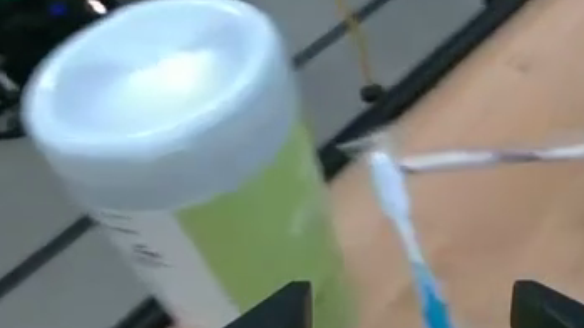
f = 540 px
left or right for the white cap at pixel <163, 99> left
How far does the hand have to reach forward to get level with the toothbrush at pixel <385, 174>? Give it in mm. 144 millimeters
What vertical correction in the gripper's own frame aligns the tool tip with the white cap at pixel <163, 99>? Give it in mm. 24 millimeters up
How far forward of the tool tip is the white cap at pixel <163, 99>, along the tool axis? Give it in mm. 102 millimeters
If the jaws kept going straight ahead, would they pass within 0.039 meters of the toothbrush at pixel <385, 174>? yes
